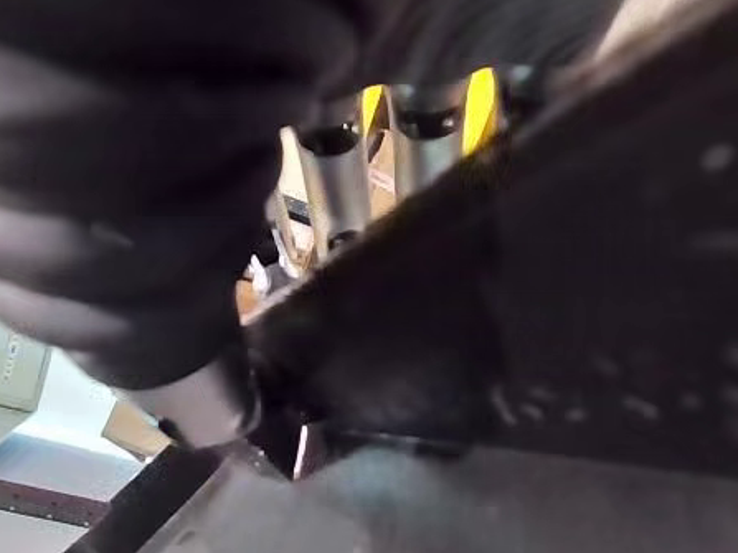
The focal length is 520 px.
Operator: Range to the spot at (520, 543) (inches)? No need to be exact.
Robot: 3 inches
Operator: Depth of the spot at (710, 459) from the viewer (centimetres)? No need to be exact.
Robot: 6 centimetres
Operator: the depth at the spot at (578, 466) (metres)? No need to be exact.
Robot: 0.07 metres
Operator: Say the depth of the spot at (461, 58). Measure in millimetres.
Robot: 90 millimetres
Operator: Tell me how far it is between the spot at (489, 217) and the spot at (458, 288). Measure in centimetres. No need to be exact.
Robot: 1 centimetre
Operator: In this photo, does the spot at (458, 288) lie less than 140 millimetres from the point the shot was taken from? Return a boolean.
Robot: true
